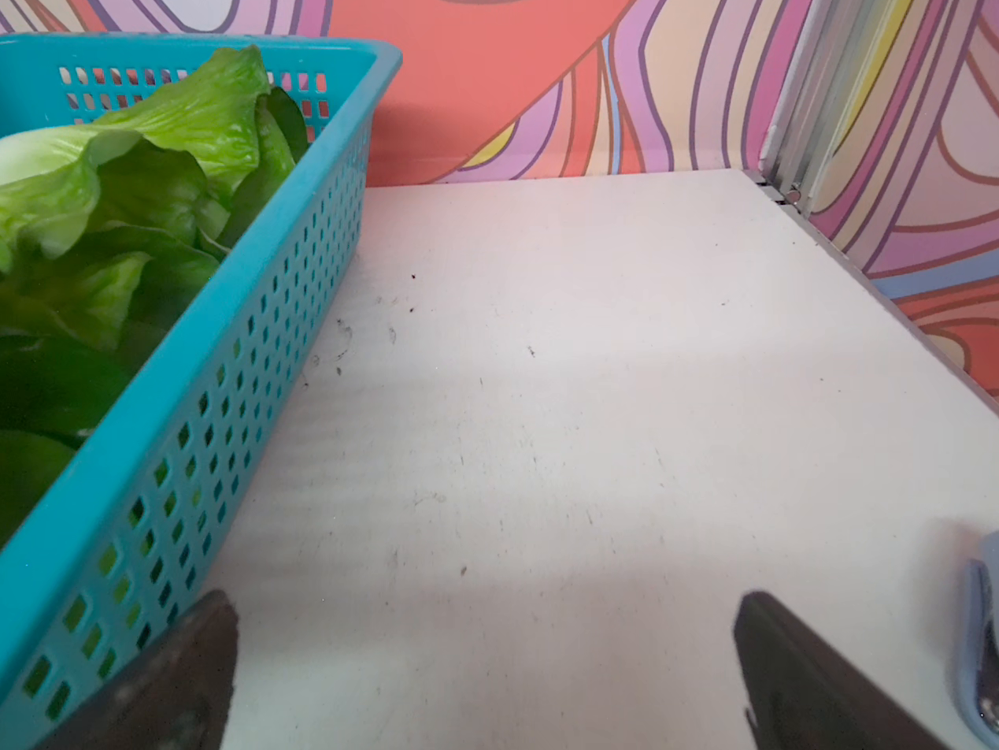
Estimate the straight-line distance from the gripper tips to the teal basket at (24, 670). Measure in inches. Distance is 2.7 inches.
